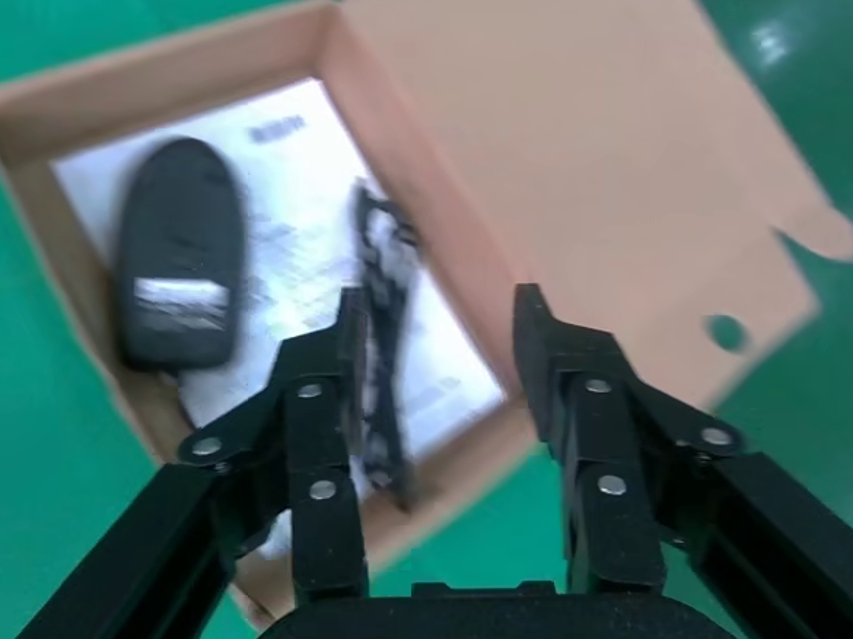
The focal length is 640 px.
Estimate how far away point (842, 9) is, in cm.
49.8
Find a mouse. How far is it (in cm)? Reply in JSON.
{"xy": [178, 248], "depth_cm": 28.4}
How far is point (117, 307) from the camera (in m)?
0.297
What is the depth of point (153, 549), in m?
0.087
